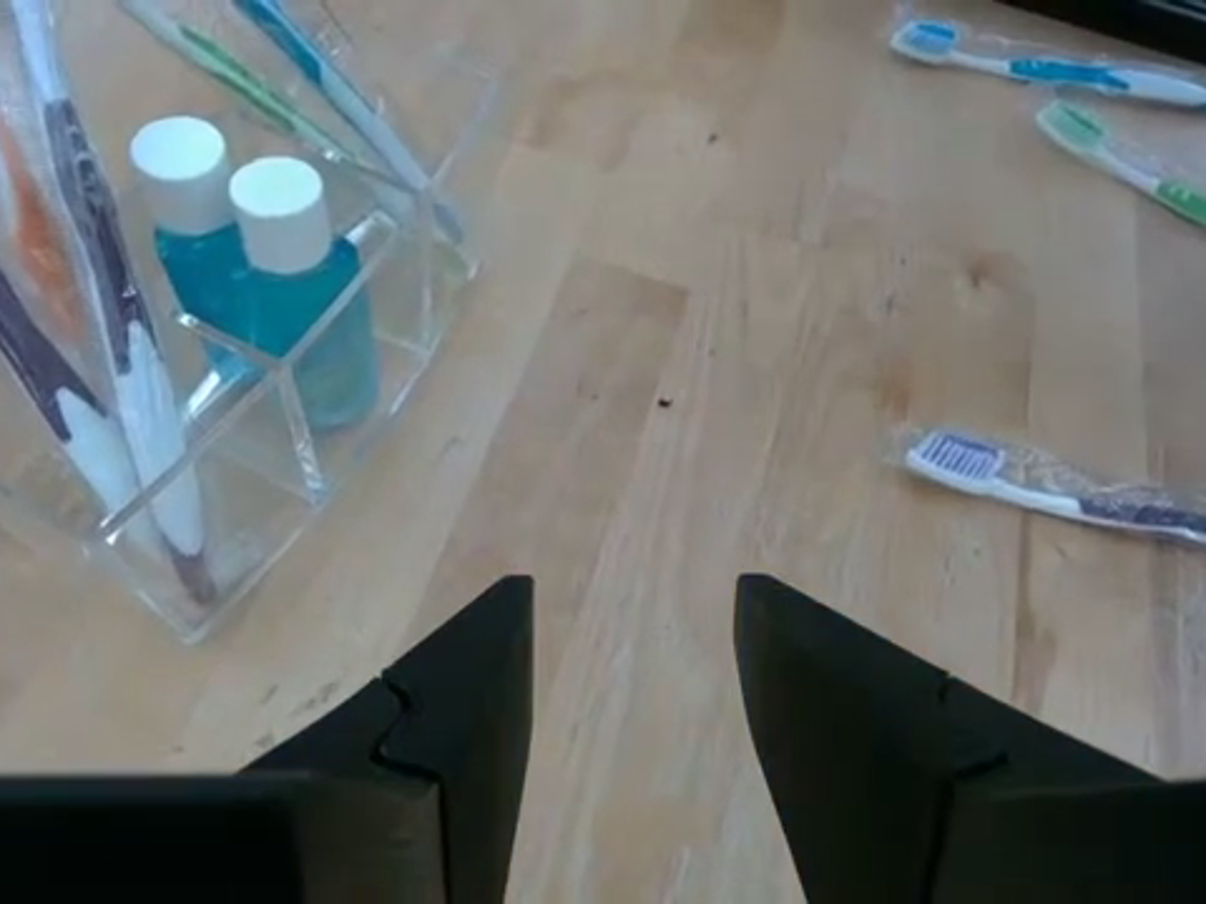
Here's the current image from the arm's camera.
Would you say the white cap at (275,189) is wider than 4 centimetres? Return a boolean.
false
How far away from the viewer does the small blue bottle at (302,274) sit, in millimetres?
206
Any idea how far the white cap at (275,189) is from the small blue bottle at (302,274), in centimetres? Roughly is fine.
2
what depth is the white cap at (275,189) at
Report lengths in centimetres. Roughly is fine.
20
